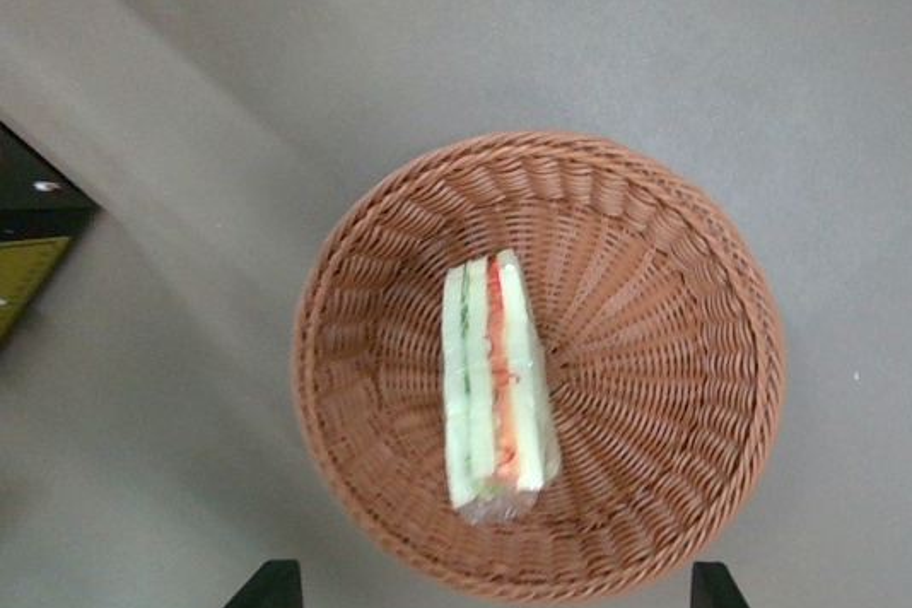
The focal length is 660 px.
Q1. Estimate the sandwich's real width, not how big it looks in the image.
A1. about 56 mm

Q2. how long is the thing, the sandwich
A2. about 152 mm

Q3. please estimate depth for the basket
A3. about 424 mm

Q4. How far is the basket at (684, 333) located from the sandwich at (497, 385)?
A4. about 137 mm

Q5. how far away is the sandwich from the camera in this shot
A5. about 353 mm

